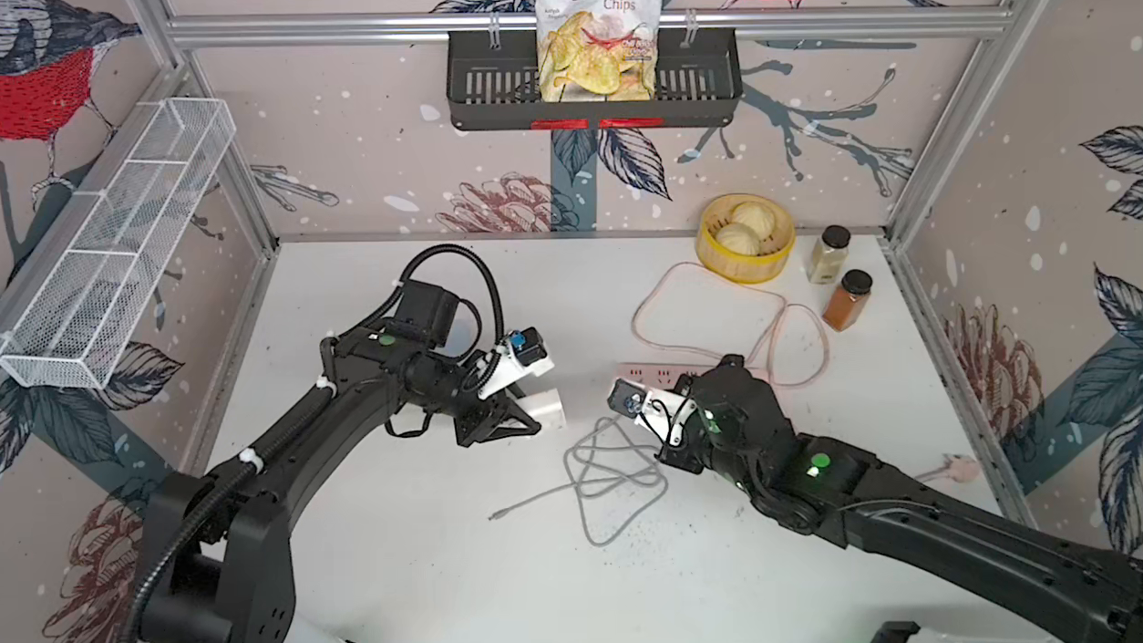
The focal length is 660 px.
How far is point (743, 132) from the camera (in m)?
1.144
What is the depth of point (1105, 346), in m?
0.818
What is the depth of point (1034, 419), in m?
0.940
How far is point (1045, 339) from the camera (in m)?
0.960
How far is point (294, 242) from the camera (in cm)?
125.6
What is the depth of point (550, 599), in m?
0.827
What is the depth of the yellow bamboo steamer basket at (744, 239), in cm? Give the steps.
Real size ≈ 17.9 cm
Edges: (695, 239), (794, 239)
Size in pixels = 794 − 695 = 99 px
Distance = focal length × real size / size in pixels = 660 × 17.9 / 99 = 119.3 cm
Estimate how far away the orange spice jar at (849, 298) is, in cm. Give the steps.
Real size ≈ 10.5 cm
Edges: (834, 327), (864, 269)
Size in pixels = √((864 − 834)² + (327 − 269)²) = 65 px
Distance = focal length × real size / size in pixels = 660 × 10.5 / 65 = 106.6 cm
